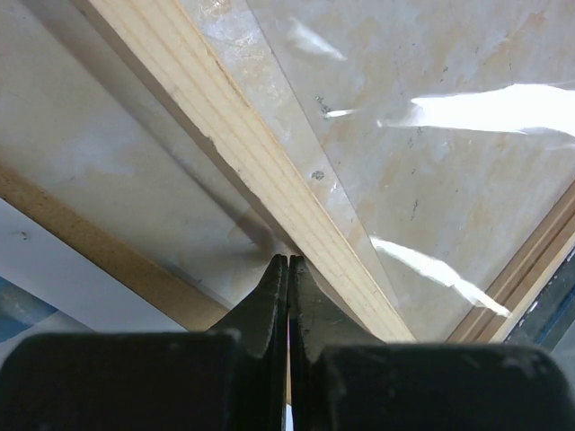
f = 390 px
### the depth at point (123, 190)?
roughly 11.0 cm

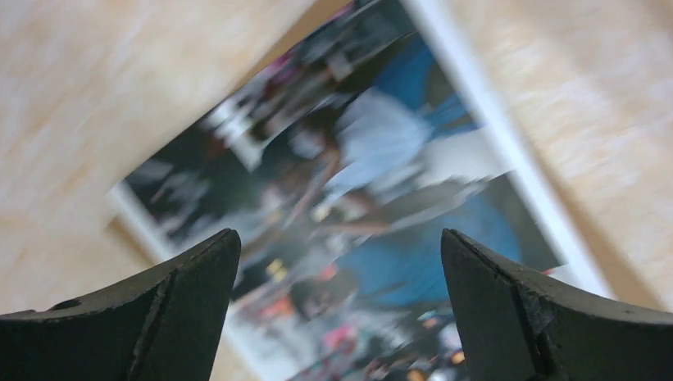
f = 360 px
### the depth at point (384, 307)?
roughly 30.0 cm

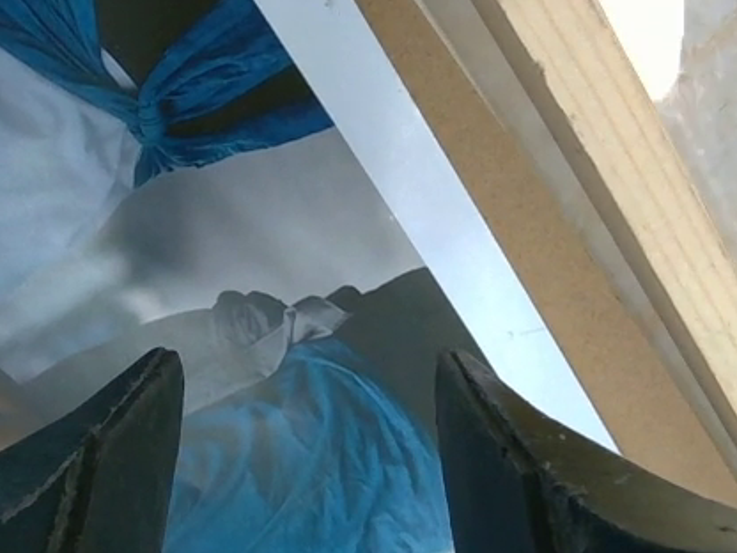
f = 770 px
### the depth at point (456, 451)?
roughly 12.8 cm

